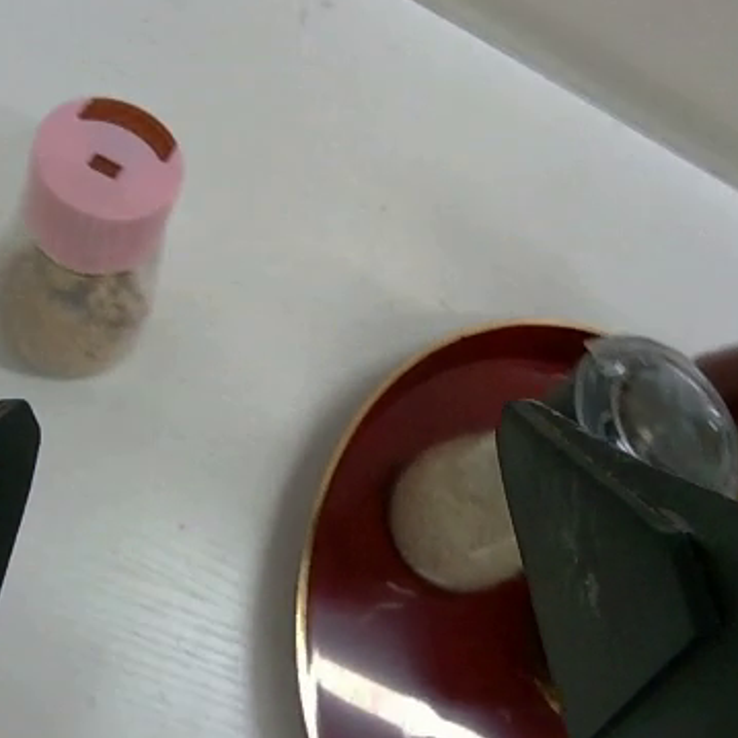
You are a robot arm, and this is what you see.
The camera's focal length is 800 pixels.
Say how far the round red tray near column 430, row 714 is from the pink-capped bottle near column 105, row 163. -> 9.5 in.
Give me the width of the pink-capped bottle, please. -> 1.7 in.
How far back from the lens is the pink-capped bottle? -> 9.6 in.
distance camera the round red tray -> 12.4 in.
